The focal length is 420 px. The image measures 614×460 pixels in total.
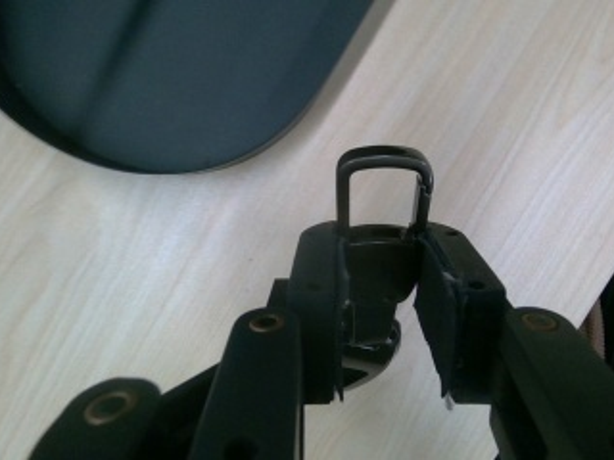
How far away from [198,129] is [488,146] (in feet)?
0.456

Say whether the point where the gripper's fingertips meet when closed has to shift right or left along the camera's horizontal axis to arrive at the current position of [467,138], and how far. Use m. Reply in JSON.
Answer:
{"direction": "right", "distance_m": 0.060}

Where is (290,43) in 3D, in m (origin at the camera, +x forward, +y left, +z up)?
(0.190, 0.007, 0.085)

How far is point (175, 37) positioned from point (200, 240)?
9.1 centimetres

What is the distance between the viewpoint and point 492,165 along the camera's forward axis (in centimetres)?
20.1

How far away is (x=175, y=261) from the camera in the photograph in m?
0.199

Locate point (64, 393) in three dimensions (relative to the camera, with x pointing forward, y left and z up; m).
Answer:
(0.203, 0.113, -0.077)

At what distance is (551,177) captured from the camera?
203 millimetres

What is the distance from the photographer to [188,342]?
8.01 inches

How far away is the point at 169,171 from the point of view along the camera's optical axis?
192 millimetres

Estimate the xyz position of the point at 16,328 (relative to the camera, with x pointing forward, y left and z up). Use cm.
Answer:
(19.9, 13.1, -4.5)

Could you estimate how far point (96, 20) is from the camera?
0.184 m

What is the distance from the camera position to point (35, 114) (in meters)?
0.184

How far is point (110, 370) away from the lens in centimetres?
20.3

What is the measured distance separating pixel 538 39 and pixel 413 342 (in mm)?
163

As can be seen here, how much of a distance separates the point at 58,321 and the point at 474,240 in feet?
0.662

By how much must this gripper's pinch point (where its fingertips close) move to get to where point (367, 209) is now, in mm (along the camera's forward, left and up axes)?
(88, -11, 17)

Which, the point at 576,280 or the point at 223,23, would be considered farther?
the point at 576,280

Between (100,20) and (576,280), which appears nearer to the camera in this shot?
(100,20)

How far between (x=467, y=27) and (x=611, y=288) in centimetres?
20.4

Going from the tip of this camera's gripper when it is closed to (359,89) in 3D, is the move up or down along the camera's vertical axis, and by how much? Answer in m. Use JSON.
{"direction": "up", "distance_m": 0.074}

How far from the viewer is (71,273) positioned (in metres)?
0.197

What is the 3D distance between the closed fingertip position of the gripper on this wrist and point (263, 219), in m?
0.095

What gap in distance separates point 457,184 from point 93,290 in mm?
179
